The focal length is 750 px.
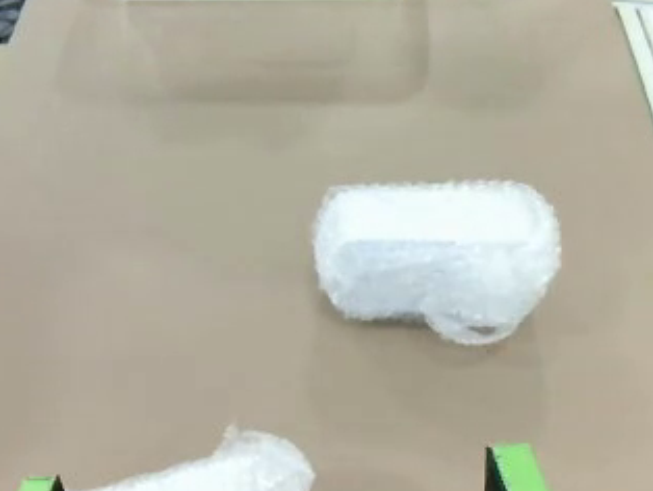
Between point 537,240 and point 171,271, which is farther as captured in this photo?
point 171,271

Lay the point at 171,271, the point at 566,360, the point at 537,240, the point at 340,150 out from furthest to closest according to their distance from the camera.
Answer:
the point at 340,150 > the point at 171,271 > the point at 566,360 > the point at 537,240

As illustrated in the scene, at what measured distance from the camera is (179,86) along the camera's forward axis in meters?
0.643

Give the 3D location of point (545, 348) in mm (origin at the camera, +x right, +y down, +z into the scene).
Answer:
(155, 71, 513)

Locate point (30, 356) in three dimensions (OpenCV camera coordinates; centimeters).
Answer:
(-21.2, 8.0, 51.1)

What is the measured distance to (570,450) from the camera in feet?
1.557

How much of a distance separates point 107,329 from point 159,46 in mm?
286

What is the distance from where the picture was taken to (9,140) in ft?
2.021

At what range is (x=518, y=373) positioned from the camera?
1.652ft

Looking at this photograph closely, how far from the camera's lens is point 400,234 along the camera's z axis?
18.18 inches

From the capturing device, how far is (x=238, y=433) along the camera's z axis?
483mm

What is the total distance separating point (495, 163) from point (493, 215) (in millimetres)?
138

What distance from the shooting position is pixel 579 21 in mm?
688

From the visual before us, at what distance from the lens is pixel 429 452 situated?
0.476 metres

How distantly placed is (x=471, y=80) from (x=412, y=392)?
292mm

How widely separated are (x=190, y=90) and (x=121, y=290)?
0.652 feet

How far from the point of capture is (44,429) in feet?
1.583

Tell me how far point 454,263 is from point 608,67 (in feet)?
1.052

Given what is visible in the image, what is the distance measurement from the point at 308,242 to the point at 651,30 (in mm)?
600

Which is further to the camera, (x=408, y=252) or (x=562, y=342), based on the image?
(x=562, y=342)

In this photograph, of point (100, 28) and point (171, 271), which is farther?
point (100, 28)

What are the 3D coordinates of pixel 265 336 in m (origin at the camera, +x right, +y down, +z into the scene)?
(-0.042, 0.063, 0.520)

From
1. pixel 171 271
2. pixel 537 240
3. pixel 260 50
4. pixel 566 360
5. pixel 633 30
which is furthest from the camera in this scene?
pixel 633 30
